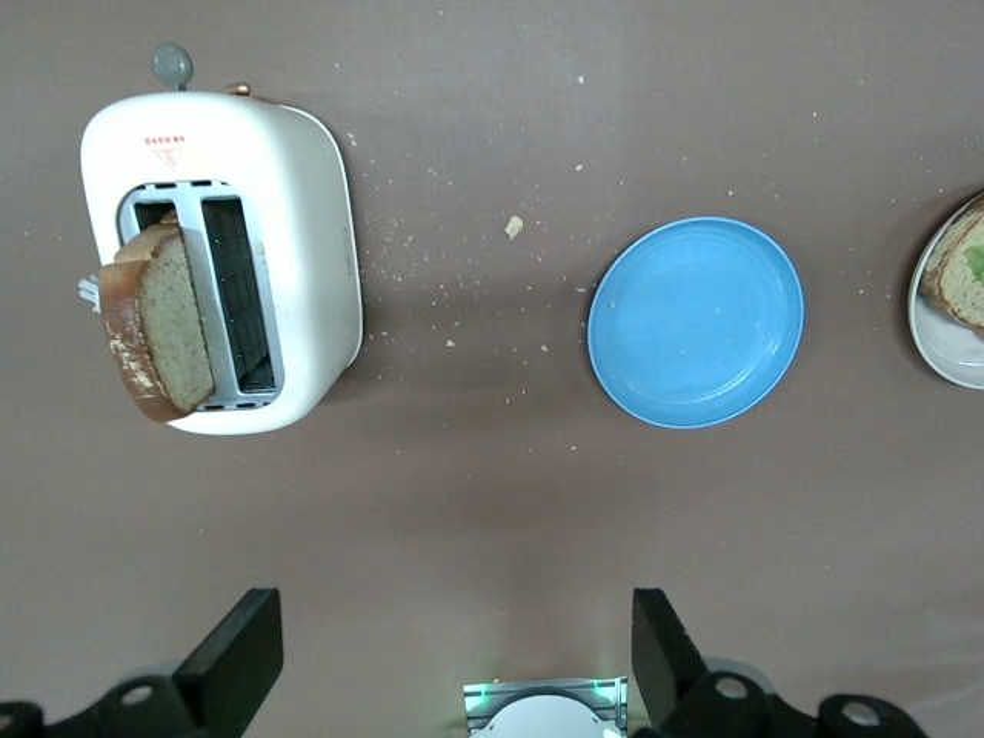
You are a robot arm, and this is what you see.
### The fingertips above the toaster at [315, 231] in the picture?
no

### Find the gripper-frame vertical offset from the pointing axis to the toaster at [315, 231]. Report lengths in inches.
5.5 in up

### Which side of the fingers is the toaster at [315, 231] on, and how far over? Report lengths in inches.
4.6 in to the left

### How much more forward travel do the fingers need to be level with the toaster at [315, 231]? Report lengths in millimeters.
262 mm

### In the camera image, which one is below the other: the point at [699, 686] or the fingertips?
the point at [699, 686]

